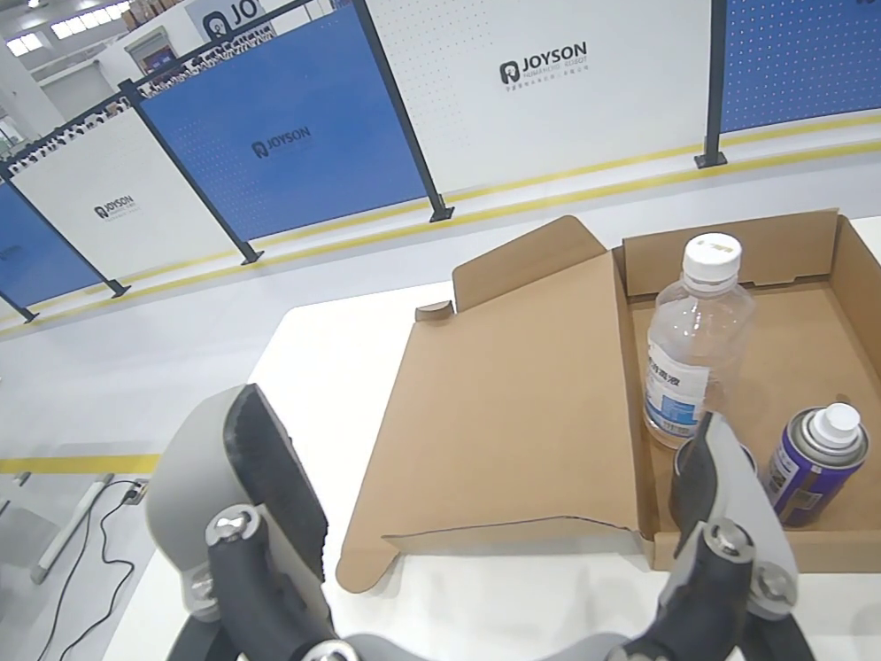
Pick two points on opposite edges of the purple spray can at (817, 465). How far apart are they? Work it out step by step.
Physical size ≈ 4.5 cm
Edges: (781, 434), (841, 486)
Apparent size = √((841 - 781)² + (486 - 434)²) = 79 px
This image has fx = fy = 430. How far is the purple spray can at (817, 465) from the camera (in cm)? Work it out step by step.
Depth = focal length × physical size / apparent size = 430 × 4.5 / 79 = 24.5 cm
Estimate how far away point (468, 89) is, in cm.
201.3
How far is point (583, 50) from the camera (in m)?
1.83
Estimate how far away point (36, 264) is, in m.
3.27
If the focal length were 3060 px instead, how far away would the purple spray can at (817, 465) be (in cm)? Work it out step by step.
Depth = focal length × physical size / apparent size = 3060 × 4.5 / 79 = 174.3 cm
